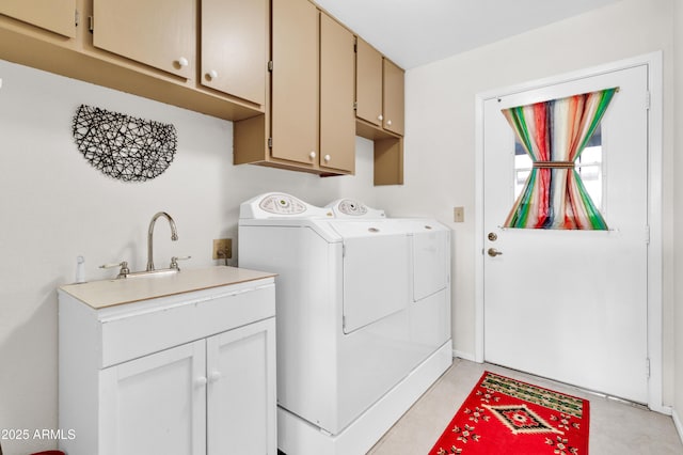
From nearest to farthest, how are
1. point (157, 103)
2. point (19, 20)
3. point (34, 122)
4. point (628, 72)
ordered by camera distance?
point (19, 20)
point (34, 122)
point (157, 103)
point (628, 72)

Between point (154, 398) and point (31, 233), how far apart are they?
87 cm

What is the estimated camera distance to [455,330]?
9.07 ft

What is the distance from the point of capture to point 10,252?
129 cm

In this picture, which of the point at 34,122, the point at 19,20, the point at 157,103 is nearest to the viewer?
the point at 19,20

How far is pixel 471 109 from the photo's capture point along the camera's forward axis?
104 inches

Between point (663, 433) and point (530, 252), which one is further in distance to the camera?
point (530, 252)

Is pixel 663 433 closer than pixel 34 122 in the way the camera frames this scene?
No

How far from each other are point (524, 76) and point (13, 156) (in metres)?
3.01

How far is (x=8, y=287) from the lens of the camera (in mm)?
1288

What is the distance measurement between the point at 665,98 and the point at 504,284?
1503mm

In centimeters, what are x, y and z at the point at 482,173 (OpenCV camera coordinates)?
(113, -43, 261)

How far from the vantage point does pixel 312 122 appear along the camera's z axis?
2.08 meters

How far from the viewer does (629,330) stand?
207 centimetres

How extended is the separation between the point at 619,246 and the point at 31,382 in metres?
3.20

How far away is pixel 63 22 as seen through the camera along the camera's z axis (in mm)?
1139

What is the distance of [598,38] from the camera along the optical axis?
215 centimetres

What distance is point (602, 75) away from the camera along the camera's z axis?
7.06ft

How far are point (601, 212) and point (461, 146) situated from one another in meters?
1.06

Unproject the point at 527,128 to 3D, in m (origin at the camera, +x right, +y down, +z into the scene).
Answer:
(1.38, -0.73, 2.42)

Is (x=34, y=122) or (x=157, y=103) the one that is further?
(x=157, y=103)

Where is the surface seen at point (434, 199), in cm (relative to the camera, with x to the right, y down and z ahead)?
(81, -25, 284)

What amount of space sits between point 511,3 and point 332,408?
2.58 m
